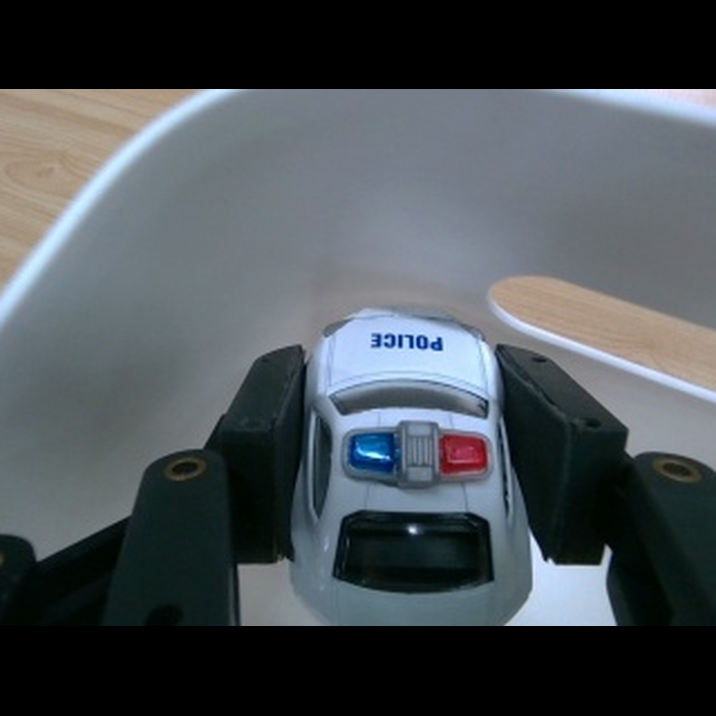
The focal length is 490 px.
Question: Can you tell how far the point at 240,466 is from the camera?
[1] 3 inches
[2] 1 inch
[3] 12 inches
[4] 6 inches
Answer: 1

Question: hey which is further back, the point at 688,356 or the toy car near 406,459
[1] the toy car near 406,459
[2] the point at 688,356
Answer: 2

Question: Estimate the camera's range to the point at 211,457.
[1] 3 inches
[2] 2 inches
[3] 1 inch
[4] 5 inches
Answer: 1

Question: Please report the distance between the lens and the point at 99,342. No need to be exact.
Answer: 3 inches

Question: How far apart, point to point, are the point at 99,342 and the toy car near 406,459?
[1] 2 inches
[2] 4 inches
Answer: 1

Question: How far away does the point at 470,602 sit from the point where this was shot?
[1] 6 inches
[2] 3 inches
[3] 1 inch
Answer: 2

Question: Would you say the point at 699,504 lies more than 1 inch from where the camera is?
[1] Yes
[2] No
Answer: 1

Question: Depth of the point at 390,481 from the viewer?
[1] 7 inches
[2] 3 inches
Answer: 2

